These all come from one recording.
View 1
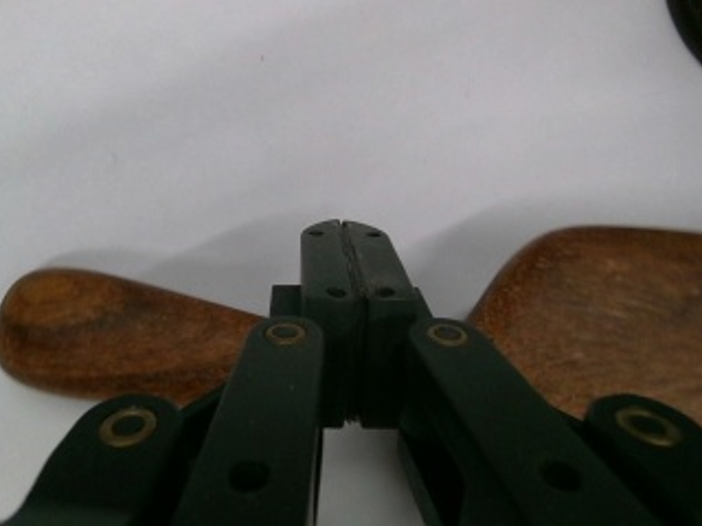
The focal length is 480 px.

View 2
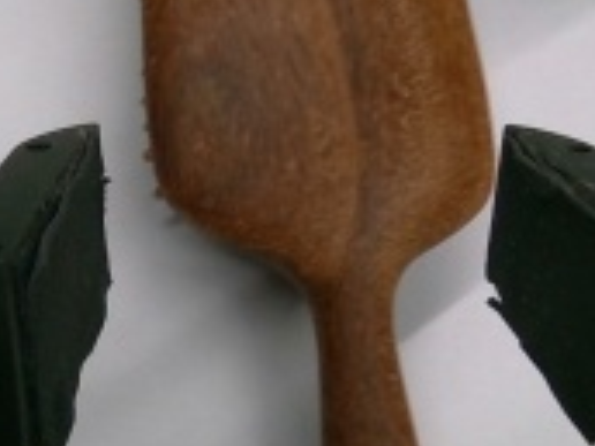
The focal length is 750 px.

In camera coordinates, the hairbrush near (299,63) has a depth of 0.165 m.
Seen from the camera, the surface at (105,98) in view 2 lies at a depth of 0.200 m.
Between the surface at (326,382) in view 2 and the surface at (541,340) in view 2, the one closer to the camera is the surface at (541,340) in view 2.
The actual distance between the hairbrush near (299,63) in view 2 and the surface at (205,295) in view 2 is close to 0.061 m.
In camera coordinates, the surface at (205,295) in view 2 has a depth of 0.184 m.
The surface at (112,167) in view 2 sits 0.193 m from the camera.
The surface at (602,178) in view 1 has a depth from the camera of 0.142 m.
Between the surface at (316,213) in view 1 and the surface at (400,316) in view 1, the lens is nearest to the surface at (400,316) in view 1.
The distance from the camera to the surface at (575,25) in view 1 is 0.148 m.
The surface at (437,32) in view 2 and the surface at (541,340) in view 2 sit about 0.099 m from each other.
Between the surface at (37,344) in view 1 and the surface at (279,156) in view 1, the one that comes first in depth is the surface at (37,344) in view 1.
